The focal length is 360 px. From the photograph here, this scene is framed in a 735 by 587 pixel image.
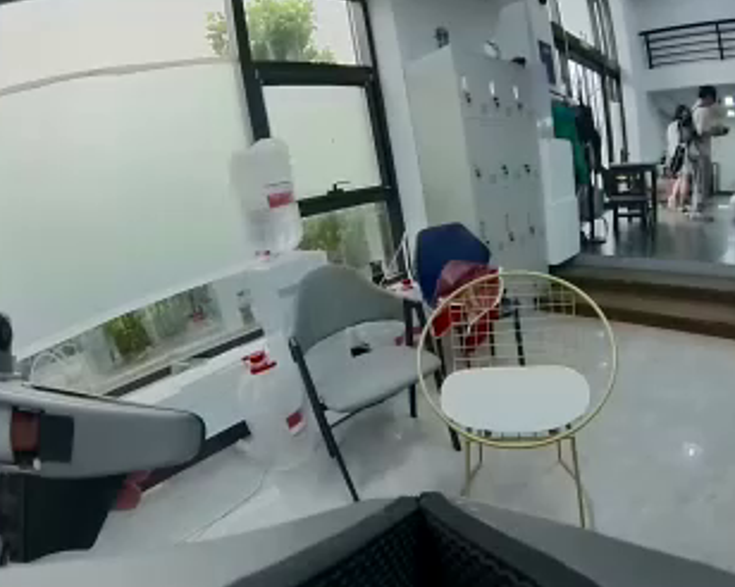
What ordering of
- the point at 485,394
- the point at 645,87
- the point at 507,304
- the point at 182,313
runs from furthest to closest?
the point at 645,87, the point at 182,313, the point at 507,304, the point at 485,394

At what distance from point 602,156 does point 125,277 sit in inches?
160.62

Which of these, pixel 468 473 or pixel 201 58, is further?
pixel 201 58

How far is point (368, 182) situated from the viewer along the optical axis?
2.501m

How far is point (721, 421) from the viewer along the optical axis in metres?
0.997

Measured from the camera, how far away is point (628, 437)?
111.6 cm

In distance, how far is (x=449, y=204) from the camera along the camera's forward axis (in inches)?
87.83

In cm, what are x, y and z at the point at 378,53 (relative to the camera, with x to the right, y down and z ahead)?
(3.3, -167.1, 231.4)

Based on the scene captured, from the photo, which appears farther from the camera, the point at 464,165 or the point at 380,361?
the point at 464,165

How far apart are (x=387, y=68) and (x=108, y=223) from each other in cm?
193.1

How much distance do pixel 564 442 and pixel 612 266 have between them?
2007mm

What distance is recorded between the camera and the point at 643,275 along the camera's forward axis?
224.8cm

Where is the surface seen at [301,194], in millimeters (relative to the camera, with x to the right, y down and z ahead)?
(-412, -614, 2241)

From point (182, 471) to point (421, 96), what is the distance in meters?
2.514

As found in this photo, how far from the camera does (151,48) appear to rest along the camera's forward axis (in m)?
1.652

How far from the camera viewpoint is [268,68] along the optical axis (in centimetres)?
197.3

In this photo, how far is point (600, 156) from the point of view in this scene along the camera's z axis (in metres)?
3.097

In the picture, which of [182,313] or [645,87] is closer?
[182,313]

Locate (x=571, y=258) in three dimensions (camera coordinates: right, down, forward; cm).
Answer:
(176.7, -33.3, 284.5)

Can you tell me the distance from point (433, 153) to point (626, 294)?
168.5 cm

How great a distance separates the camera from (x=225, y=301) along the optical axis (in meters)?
2.136

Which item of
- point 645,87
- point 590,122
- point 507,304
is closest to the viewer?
point 507,304

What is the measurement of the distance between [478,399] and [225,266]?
166.1cm
